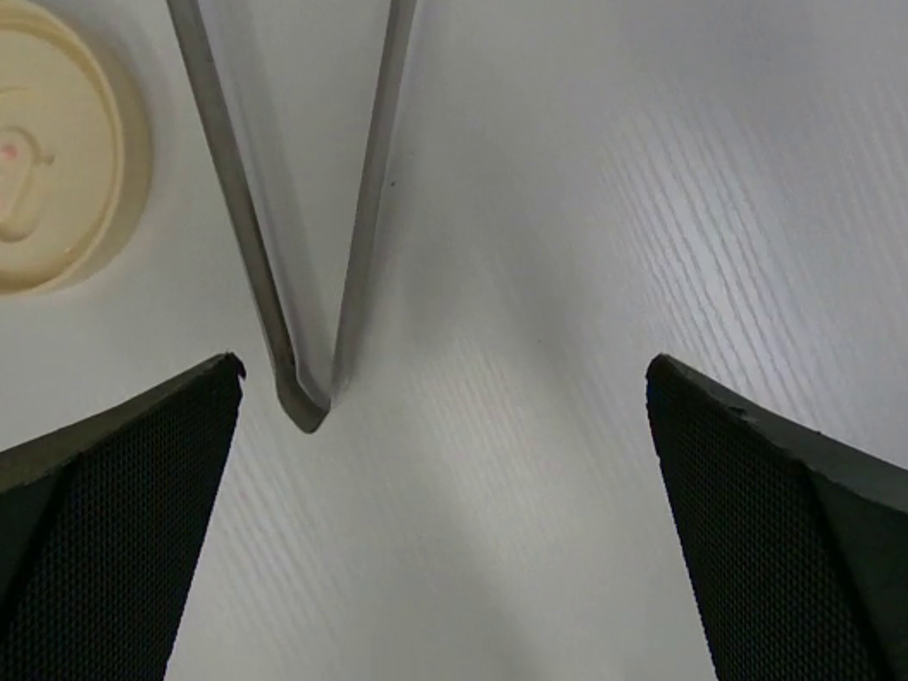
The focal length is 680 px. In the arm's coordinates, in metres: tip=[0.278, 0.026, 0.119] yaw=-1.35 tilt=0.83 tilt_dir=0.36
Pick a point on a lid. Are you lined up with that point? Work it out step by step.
Lid: pixel (19, 126)
Where the gripper would land, going straight down: (483, 314)
Gap right in the picture ≈ -0.185 m
Gap up in the picture ≈ 0.071 m
Picture right, in the arm's axes = (cos(yaw), sin(yaw)) = (cos(-1.35), sin(-1.35)) = (0.219, -0.976)
Picture up, in the arm's axes = (-sin(yaw), cos(yaw)) = (0.976, 0.219)
Move = gap right · picture right + gap up · picture up = -0.185 · (0.219, -0.976) + 0.071 · (0.976, 0.219) = (0.029, 0.196) m
Goal = tip + move = (0.278, 0.026) + (0.029, 0.196) = (0.307, 0.222) m
Length of the move = √(0.029² + 0.196²) = 0.198 m
Lined up (within 0.02 m)? 0.198 ≥ 0.02, so no
